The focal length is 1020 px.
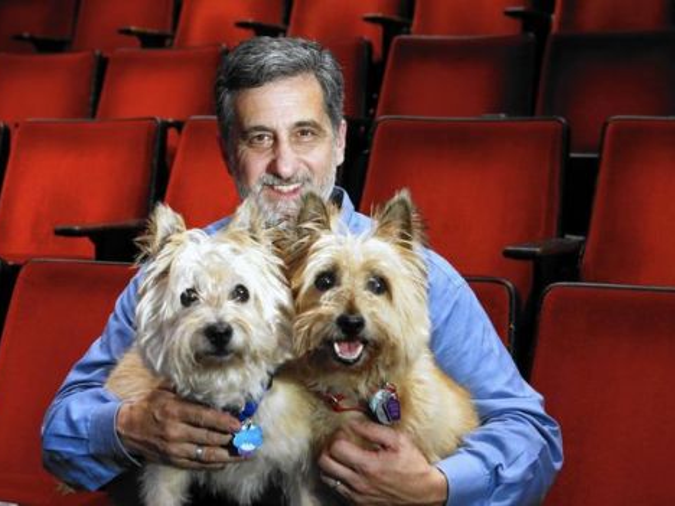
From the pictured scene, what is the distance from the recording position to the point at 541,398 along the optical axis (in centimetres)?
112

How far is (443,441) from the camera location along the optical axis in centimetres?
102

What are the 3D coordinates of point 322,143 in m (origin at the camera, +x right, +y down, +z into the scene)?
(-0.02, -0.14, 1.26)

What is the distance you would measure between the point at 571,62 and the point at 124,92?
1236 millimetres

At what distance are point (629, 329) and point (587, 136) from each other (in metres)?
1.21

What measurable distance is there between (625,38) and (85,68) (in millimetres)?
1548

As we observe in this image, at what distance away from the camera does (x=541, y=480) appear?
1.08 metres

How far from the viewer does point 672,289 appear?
3.94 ft

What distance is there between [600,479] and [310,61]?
1.99 ft

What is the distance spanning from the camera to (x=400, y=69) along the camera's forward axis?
2.54m

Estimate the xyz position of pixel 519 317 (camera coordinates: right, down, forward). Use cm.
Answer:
(23, 8, 129)

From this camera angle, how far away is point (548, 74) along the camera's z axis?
2.40 meters

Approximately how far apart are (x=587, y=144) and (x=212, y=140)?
0.85 meters

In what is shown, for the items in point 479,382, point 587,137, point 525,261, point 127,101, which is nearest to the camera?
point 479,382

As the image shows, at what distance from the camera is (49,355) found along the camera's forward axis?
150cm

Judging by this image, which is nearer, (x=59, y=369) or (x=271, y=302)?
(x=271, y=302)

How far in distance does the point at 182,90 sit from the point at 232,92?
153cm

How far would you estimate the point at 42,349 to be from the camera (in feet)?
4.94

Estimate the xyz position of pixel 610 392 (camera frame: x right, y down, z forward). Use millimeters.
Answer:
(314, 161, 1187)

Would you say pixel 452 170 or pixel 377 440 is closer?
pixel 377 440

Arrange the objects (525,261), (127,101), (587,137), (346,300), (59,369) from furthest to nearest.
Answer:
(127,101) → (587,137) → (525,261) → (59,369) → (346,300)

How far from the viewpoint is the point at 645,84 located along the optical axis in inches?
89.0
